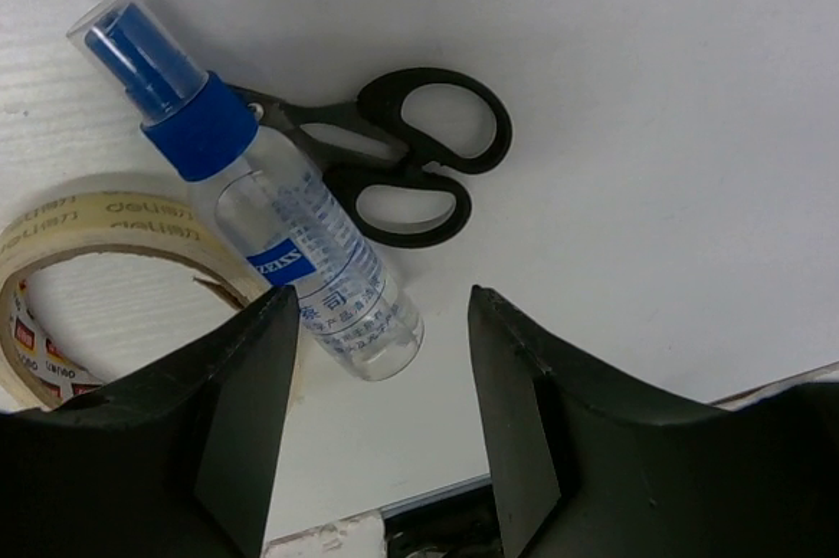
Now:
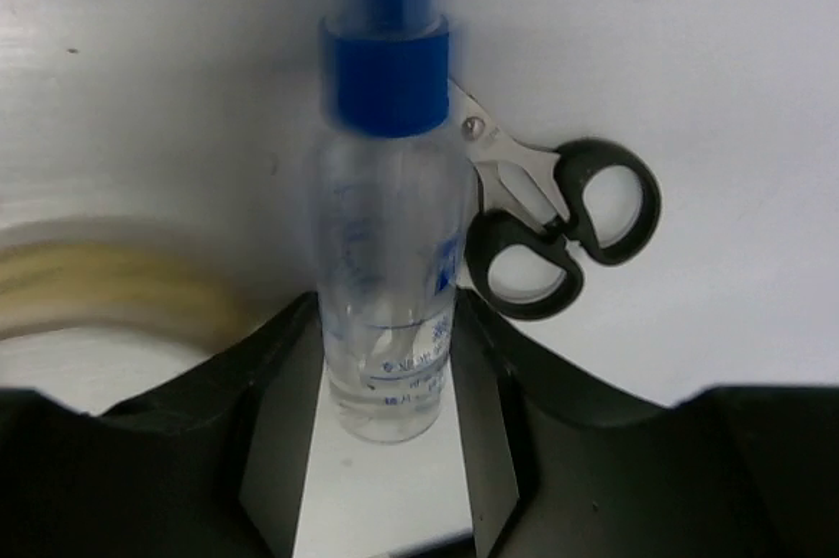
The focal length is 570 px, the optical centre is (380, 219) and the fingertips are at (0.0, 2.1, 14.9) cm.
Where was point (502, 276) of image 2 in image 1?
[389, 216]
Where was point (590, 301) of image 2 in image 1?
[485, 209]
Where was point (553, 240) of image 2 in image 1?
[404, 171]
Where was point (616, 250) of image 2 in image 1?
[489, 156]
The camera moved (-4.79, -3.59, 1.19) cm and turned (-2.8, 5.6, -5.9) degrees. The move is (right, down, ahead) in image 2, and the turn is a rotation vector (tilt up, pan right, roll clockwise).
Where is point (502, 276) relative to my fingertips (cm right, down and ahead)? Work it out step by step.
Match in image 1: (389, 216)
Lens distortion: small
Corrected for the turn = (389, 216) rotated by (2.8, -5.6, 5.9) degrees = (335, 186)
Parallax in x = 335 - 502 = -167 px
Pixels from centre = 335 - 380 = -45 px
Depth = (focal length * move right - pixels from centre * move ahead) / parallax = (570 * (-4.79) - (-45) * 1.19) / (-167) = (-2730.3 - (-53.55)) / (-167) = -2676.75 / (-167) = 16.0 cm
Right of the camera = (x - centre x) * depth / focal length = (502 - 380) * 16.0 / 570 = 3.4 cm
Down from the camera = (y - centre y) * depth / focal length = (276 - 219) * 16.0 / 570 = 1.6 cm
Offset = (right, down, depth) - fingertips = (3.4, 1.6, 16.0) - (0.0, 2.1, 14.9) = (3.4, -0.5, 1.1) cm
Would the fingertips close on that exact spot? maybe
